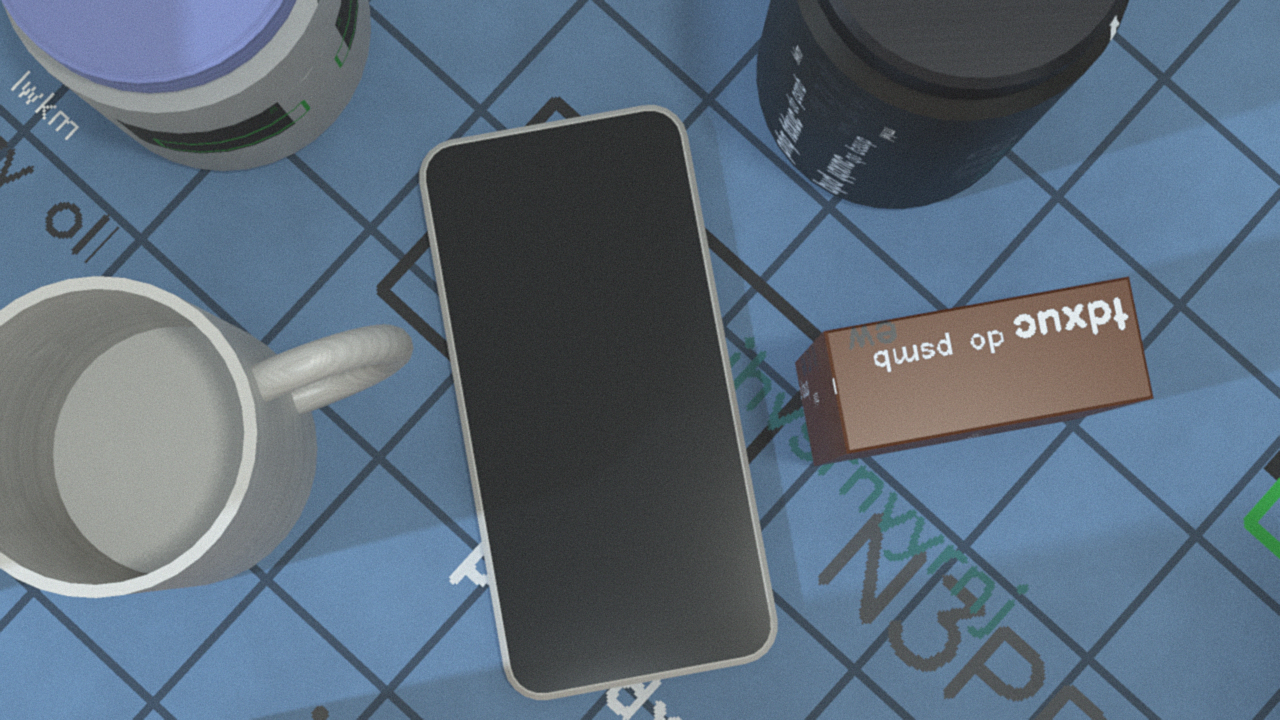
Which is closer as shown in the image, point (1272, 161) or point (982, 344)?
point (982, 344)

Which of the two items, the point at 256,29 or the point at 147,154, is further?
the point at 147,154

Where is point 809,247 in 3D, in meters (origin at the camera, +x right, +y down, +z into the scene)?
(0.048, -0.032, 0.576)

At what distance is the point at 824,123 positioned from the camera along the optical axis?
0.503m

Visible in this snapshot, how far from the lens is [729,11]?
58.2cm

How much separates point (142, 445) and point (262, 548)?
1.93 inches

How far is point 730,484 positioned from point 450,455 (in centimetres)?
7.9

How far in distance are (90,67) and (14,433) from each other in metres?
0.110

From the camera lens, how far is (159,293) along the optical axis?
0.483 metres

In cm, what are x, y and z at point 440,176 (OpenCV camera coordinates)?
(-5.6, -5.1, 57.0)

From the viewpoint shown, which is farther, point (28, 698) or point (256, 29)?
point (28, 698)

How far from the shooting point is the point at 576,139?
57.1 cm

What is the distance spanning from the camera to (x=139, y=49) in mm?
474

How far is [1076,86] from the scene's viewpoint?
1.904 feet

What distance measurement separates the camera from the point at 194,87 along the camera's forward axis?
490mm

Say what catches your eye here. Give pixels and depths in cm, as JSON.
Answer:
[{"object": "phone", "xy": [597, 403], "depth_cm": 56.4}, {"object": "mug", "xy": [158, 435], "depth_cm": 56.8}]

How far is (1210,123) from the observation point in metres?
0.580

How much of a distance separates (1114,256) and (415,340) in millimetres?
199
